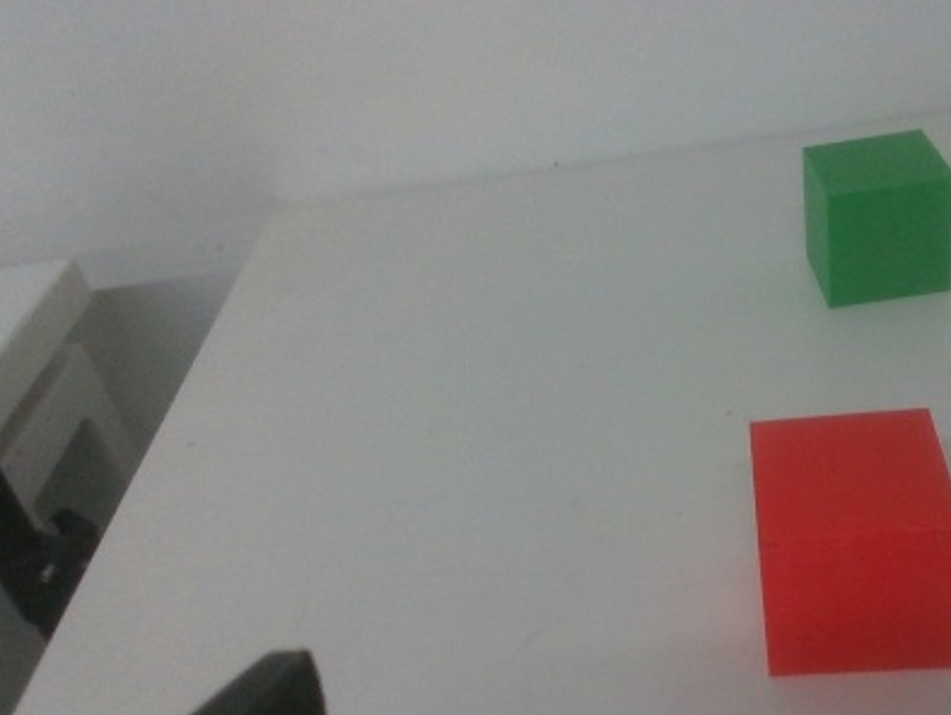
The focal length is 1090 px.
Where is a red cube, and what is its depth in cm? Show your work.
Position in the image: (862, 530)
Edge pixels: (852, 414), (871, 667)
Size in the image = sqrt((871 - 852)**2 + (667 - 414)**2) = 254 px
Physical size ~ 6.8 cm
Depth = focal length * physical size / size in the image = 1090 * 6.8 / 254 = 29.2 cm
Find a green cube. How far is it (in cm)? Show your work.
Position in the image: (879, 179)
Edge pixels: (870, 140), (892, 295)
Size in the image = sqrt((892 - 870)**2 + (295 - 140)**2) = 157 px
Physical size ~ 6.5 cm
Depth = focal length * physical size / size in the image = 1090 * 6.5 / 157 = 45.1 cm
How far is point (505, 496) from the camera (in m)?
0.380
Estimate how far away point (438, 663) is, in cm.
32.1
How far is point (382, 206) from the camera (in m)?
0.620
